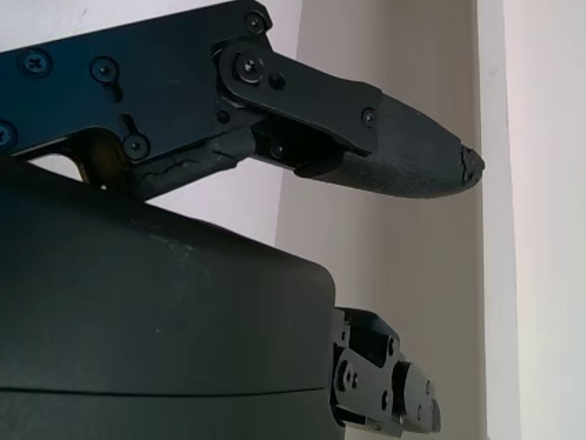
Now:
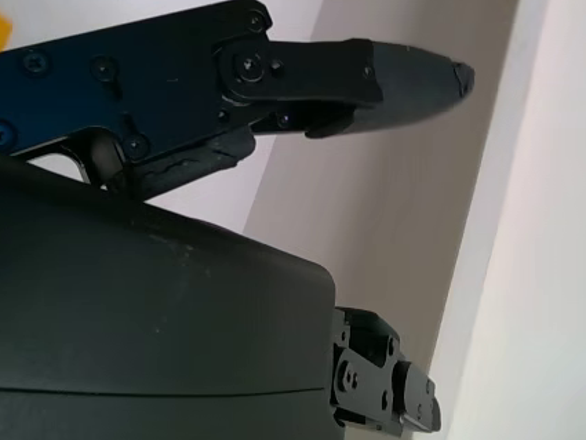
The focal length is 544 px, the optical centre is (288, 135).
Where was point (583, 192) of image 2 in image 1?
[583, 200]
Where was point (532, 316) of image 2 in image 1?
[568, 336]
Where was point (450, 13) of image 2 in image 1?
[413, 55]
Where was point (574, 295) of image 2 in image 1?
out of view
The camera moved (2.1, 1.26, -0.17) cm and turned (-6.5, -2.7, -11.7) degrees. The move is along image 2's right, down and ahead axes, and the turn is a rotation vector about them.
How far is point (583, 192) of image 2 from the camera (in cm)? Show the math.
Same point in image 1: (583, 200)
Lens distortion: small
With the camera's turn undone = (583, 200) rotated by (6.5, 2.7, 11.7) degrees = (599, 201)
Parallax in x = 599 − 583 = 16 px
Pixels from centre = 599 − 288 = 311 px
Depth = (focal length × move right − pixels from centre × move ahead) ÷ parallax = (544 × 2.1 − 311 × (-0.17)) ÷ 16 = (1142.4 − (-52.87)) ÷ 16 = 1195.27 ÷ 16 = 74.7 cm
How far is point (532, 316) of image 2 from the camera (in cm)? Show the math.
Same point in image 1: (568, 336)
Lens distortion: small
With the camera's turn undone = (568, 336) rotated by (6.5, 2.7, 11.7) degrees = (549, 326)
Parallax in x = 549 − 532 = 17 px
Pixels from centre = 549 − 288 = 261 px
Depth = (focal length × move right − pixels from centre × move ahead) ÷ parallax = (544 × 2.1 − 261 × (-0.17)) ÷ 17 = (1142.4 − (-44.37)) ÷ 17 = 1186.77 ÷ 17 = 69.8 cm
